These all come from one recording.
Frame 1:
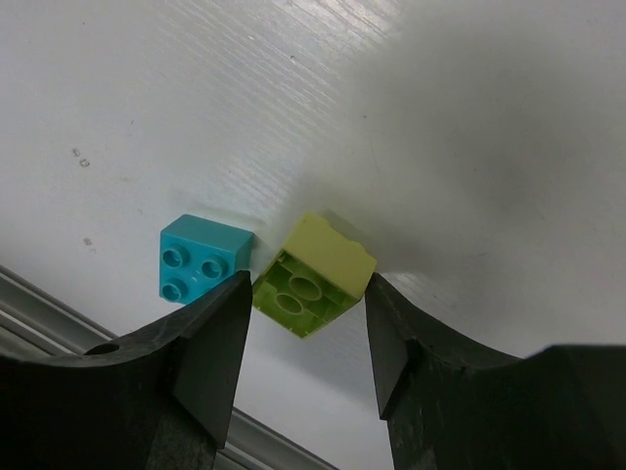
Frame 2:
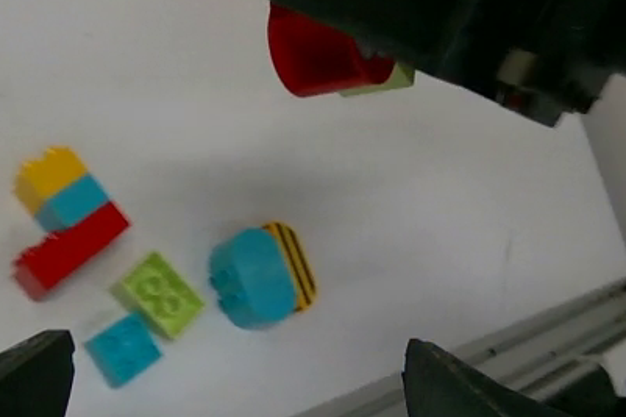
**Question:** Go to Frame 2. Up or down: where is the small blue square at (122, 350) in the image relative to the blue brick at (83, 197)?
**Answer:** Down.

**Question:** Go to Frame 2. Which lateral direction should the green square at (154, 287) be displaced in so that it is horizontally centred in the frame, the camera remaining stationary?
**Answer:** Right.

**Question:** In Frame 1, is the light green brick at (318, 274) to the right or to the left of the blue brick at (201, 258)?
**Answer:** Right.

